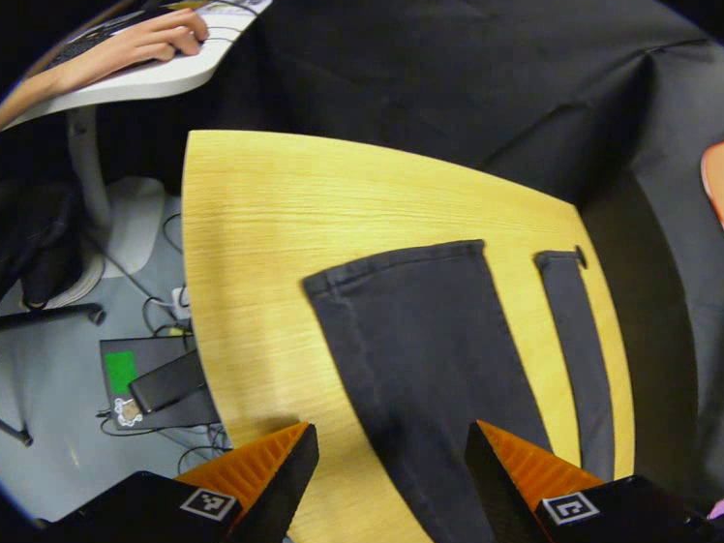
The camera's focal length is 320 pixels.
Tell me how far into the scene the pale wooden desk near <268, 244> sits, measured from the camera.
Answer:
About 7.4 inches from the camera.
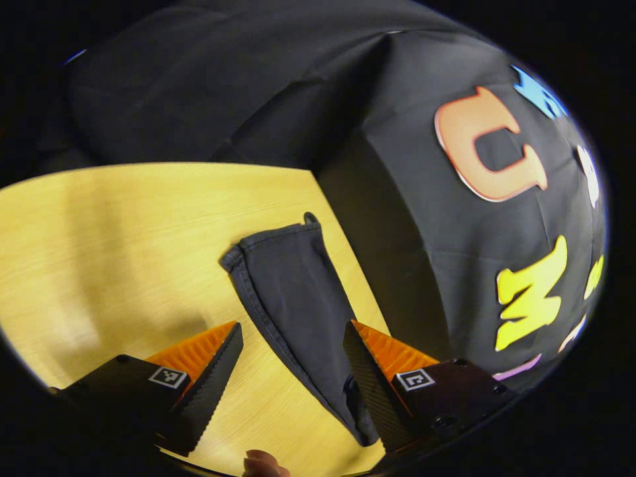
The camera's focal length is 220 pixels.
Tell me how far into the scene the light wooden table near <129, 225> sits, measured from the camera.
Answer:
About 5.5 inches from the camera.
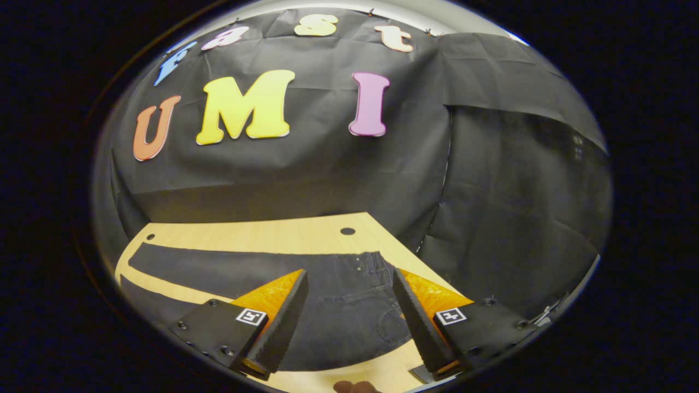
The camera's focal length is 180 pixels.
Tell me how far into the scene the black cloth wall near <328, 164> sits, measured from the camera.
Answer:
About 25.3 inches from the camera.
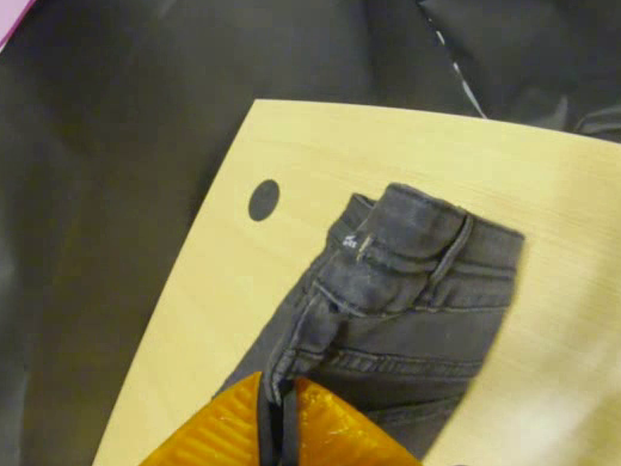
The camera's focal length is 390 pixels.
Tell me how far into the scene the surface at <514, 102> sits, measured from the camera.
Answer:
About 33.3 inches from the camera.
